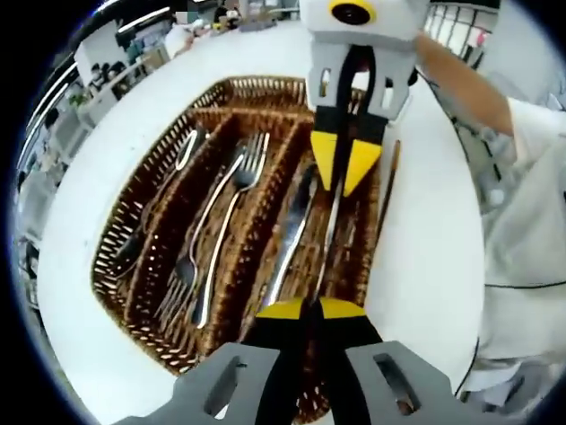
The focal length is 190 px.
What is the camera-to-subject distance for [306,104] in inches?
9.95

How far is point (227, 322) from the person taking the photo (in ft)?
0.384

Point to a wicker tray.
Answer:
(137, 229)

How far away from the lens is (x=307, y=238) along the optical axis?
0.542 feet

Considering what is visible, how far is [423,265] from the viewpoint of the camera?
14.9cm

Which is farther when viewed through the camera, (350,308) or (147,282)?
(147,282)

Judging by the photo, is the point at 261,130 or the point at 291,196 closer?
the point at 291,196

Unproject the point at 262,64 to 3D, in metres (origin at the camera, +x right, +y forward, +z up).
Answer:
(-0.063, 0.370, 0.372)

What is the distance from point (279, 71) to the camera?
336 millimetres

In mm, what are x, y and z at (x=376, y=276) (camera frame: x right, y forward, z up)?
(84, 151, -58)

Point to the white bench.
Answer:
(78, 221)

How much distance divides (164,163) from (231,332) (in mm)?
213

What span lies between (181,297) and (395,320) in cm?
19.8

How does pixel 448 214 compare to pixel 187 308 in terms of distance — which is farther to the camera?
pixel 448 214

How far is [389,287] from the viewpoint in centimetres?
14.5

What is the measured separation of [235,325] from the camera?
132 millimetres

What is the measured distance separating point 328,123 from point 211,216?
0.137 m

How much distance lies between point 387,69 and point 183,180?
19.2 centimetres

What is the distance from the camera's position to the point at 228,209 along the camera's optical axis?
0.183 m
